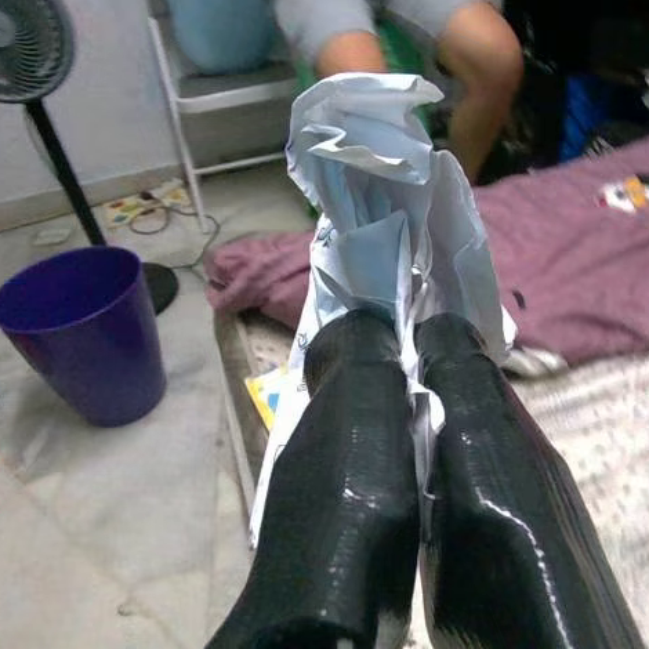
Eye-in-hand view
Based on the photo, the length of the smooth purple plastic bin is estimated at 33.3 centimeters.
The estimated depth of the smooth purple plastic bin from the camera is 91.6 centimeters.
